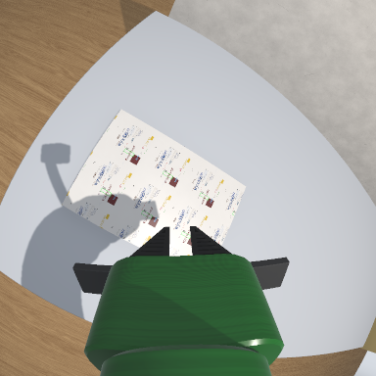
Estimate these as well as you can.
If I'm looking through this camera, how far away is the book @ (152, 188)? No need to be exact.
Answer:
The camera is 30 centimeters from the book @ (152, 188).
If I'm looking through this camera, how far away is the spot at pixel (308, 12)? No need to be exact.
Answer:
The camera is 31 centimeters from the spot at pixel (308, 12).
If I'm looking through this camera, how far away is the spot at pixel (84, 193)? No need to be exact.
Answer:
The camera is 27 centimeters from the spot at pixel (84, 193).
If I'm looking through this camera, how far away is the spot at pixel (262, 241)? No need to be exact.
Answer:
The camera is 38 centimeters from the spot at pixel (262, 241).
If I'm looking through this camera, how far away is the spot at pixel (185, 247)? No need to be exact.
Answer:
The camera is 31 centimeters from the spot at pixel (185, 247).
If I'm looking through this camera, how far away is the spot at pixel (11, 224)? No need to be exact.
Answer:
The camera is 23 centimeters from the spot at pixel (11, 224).
